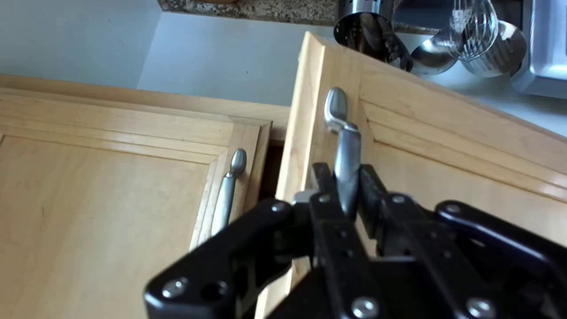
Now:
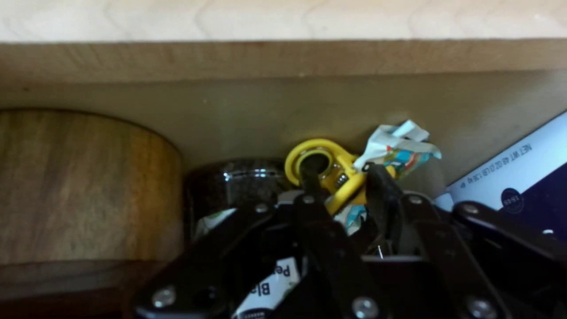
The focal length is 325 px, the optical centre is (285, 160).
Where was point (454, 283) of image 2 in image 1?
on the gripper
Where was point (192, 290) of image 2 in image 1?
on the gripper
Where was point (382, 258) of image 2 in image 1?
on the gripper
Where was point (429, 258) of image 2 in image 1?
on the gripper
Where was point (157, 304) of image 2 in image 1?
on the gripper
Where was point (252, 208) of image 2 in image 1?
on the gripper
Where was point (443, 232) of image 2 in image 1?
on the gripper
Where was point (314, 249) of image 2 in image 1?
on the gripper
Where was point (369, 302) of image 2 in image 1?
on the gripper
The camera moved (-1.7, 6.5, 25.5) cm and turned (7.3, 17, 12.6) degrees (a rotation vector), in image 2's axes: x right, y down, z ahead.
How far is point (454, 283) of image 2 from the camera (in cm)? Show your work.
In image 1: it moves with the camera, so can't triangulate
Estimated depth: about 7.5 cm
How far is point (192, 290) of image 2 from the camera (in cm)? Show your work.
In image 1: it moves with the camera, so can't triangulate
Estimated depth: about 8.2 cm
